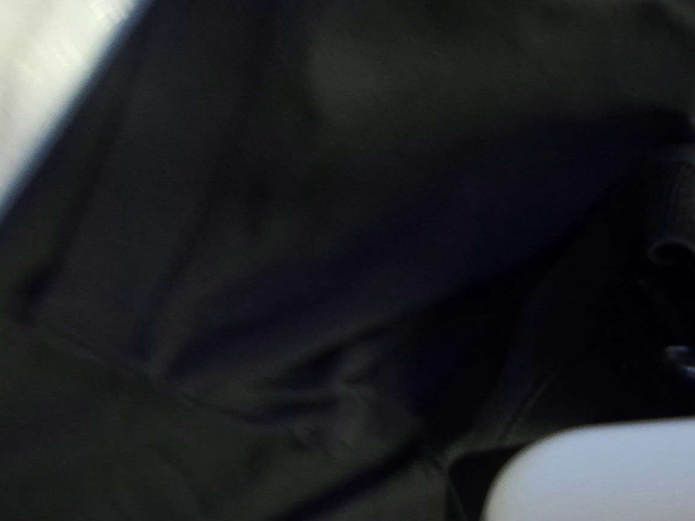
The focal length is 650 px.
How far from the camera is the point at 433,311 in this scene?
0.207 metres

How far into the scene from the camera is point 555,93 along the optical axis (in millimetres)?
171

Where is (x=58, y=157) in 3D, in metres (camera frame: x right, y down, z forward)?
(-0.072, -0.026, 0.170)

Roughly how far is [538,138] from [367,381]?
0.316 ft

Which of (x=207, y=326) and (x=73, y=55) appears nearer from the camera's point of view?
(x=73, y=55)

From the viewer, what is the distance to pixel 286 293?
0.200 m

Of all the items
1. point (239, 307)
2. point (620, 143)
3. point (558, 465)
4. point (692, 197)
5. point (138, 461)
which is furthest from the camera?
point (138, 461)

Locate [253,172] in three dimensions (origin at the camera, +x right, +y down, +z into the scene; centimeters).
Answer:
(-2.5, -2.4, 18.0)

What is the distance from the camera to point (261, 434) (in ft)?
0.768

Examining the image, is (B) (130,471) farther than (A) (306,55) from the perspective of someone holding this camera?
Yes

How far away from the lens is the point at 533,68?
16.6cm

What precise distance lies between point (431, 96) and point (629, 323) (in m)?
0.077

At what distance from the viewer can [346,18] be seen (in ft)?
0.499

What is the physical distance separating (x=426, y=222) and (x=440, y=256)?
0.011m

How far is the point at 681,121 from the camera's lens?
175 millimetres

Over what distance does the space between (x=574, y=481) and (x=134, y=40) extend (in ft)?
0.477

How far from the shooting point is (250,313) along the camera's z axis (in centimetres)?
20.1

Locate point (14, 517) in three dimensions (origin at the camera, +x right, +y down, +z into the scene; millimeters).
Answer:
(-120, 93, 242)

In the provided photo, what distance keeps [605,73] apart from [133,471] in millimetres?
203

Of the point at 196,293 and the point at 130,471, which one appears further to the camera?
the point at 130,471

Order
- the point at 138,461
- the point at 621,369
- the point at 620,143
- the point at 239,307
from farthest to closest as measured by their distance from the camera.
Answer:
the point at 138,461 > the point at 239,307 > the point at 620,143 > the point at 621,369

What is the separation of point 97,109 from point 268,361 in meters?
0.086

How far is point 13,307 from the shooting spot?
0.191 metres
